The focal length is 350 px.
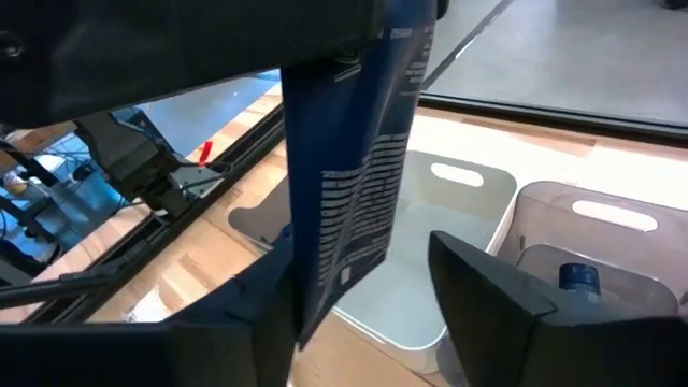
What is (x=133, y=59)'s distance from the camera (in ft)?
0.226

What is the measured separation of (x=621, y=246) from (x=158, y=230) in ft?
1.905

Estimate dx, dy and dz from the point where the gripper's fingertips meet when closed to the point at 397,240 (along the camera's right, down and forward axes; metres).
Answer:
(0.053, 0.037, 0.300)

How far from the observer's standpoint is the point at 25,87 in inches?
2.86

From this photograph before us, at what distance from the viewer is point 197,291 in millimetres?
452

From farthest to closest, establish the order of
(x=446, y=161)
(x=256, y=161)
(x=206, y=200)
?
(x=256, y=161) → (x=206, y=200) → (x=446, y=161)

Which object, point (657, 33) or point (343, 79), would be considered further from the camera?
point (657, 33)

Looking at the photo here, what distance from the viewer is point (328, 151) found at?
7.4 cm

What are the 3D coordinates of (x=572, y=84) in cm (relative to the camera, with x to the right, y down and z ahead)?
(118.1, -55.2, 178.2)

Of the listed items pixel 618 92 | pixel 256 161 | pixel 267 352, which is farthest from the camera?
pixel 618 92

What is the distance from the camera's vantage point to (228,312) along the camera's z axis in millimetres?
62

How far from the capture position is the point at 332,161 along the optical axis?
7.5 centimetres

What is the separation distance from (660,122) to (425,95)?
311 millimetres

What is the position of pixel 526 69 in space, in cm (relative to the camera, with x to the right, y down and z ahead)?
(105.3, -70.2, 199.2)

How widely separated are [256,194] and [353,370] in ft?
1.051

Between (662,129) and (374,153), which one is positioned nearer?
(374,153)

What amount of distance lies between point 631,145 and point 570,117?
74 millimetres

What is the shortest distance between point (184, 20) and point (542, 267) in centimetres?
36.6

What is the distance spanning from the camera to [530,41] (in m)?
2.174

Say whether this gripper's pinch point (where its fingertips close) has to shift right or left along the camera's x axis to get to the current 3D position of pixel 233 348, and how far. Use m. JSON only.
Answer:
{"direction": "left", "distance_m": 0.026}

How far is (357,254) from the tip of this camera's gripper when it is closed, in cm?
1.0

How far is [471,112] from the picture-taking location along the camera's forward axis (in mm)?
535

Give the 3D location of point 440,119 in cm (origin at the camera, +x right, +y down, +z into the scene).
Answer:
(15.3, -11.3, 54.6)

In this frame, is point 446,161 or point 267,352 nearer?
point 267,352

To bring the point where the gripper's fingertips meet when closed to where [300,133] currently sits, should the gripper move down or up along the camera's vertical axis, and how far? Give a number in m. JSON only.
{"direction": "up", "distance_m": 0.031}

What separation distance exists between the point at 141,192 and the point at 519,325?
537mm

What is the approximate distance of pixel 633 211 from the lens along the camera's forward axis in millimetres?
277
